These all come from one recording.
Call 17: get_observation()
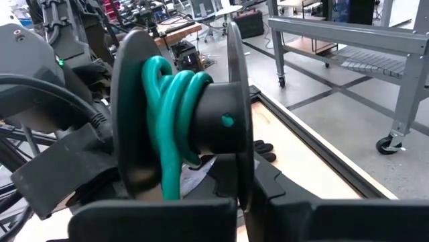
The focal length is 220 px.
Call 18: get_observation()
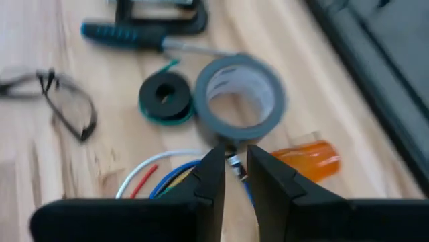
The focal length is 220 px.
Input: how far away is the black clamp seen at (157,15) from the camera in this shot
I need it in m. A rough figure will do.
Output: 0.4 m
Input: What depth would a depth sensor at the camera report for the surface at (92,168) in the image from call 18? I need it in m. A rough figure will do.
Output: 0.3 m
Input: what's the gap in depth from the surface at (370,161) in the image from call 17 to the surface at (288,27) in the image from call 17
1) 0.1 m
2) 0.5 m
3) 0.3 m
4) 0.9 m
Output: 2
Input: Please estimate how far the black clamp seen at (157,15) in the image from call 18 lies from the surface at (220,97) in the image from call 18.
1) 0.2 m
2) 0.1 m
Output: 1
